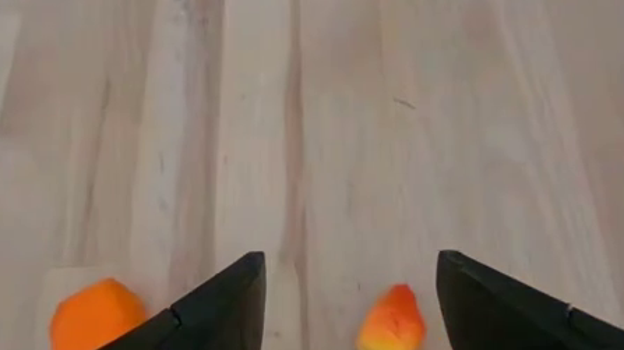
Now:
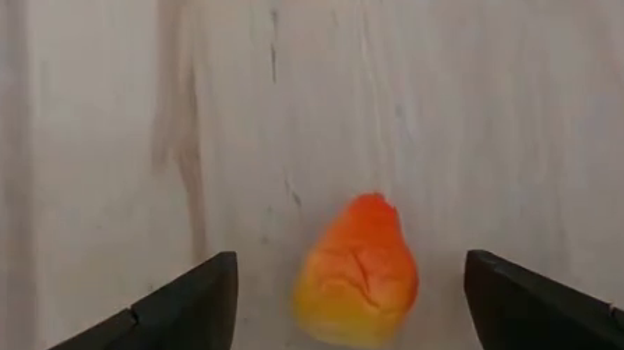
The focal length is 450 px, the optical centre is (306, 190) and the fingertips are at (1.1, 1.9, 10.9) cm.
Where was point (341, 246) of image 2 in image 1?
[385, 311]
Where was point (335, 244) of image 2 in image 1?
[382, 310]
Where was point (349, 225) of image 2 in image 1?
[389, 300]
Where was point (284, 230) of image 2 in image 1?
[351, 304]
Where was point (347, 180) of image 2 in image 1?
[387, 277]
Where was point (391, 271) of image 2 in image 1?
[411, 325]
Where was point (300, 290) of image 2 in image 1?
[363, 334]
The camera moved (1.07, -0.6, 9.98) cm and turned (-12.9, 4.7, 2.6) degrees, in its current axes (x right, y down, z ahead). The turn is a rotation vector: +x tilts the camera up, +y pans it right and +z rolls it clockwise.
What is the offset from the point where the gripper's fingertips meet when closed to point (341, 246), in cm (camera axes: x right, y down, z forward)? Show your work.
Match in image 1: (385, 311)
Lens distortion: small
Corrected for the turn = (385, 311) rotated by (12.9, -4.7, -2.6) degrees = (348, 203)
Parallax in y = 203 - 246 = -43 px
Pixels from centre = 203 - 190 = 13 px
Depth = (focal length * move down - pixels from centre * move ahead) / parallax = (450 * (-0.6) - 13 * 9.98) / (-43) = (-270 - 129.74) / (-43) = -399.74 / (-43) = 9.3 cm
Right of the camera = (x - centre x) * depth / focal length = (341 - 306) * 9.3 / 450 = 0.7 cm
Down from the camera = (y - centre y) * depth / focal length = (246 - 190) * 9.3 / 450 = 1.2 cm
From the fingertips = (right, down, depth) - fingertips = (0.7, 1.2, 9.3) - (1.1, 1.9, 10.9) = (-0.4, -0.7, -1.6) cm
Between the fingers? maybe
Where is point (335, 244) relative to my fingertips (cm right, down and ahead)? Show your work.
Match in image 1: (382, 310)
Lens distortion: small
Corrected for the turn = (382, 310) rotated by (12.9, -4.7, -2.6) degrees = (345, 203)
Parallax in y = 203 - 244 = -41 px
Pixels from centre = 203 - 190 = 13 px
Depth = (focal length * move down - pixels from centre * move ahead) / parallax = (450 * (-0.6) - 13 * 9.98) / (-41) = (-270 - 129.74) / (-41) = -399.74 / (-41) = 9.7 cm
Right of the camera = (x - centre x) * depth / focal length = (335 - 306) * 9.7 / 450 = 0.6 cm
Down from the camera = (y - centre y) * depth / focal length = (244 - 190) * 9.7 / 450 = 1.2 cm
From the fingertips = (right, down, depth) - fingertips = (0.6, 1.2, 9.7) - (1.1, 1.9, 10.9) = (-0.5, -0.7, -1.2) cm
Between the fingers? maybe
